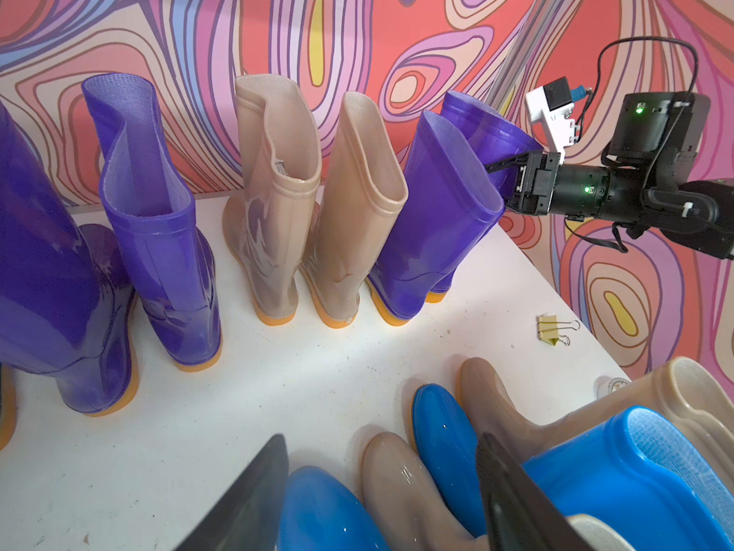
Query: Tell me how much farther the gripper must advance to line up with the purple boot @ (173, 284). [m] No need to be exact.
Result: 0.15
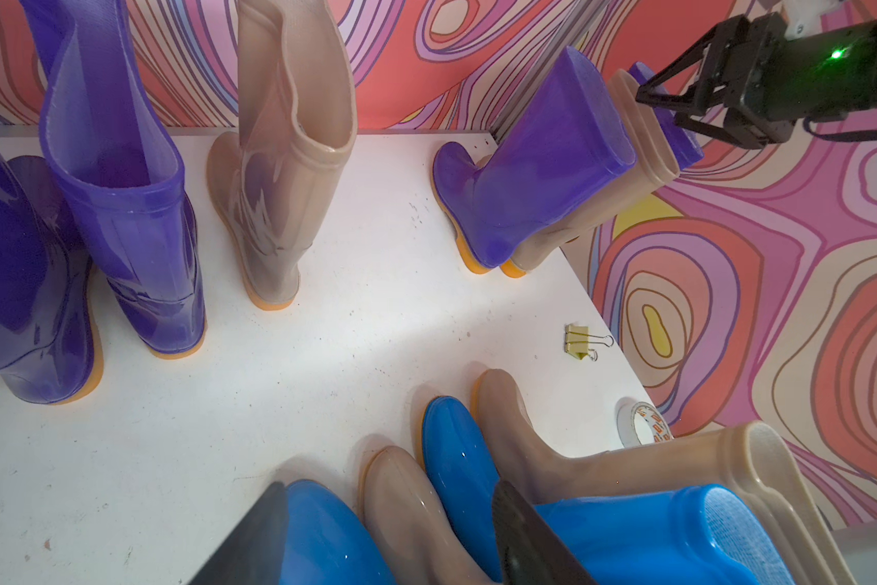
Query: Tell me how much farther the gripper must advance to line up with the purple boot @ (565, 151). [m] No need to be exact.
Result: 0.36
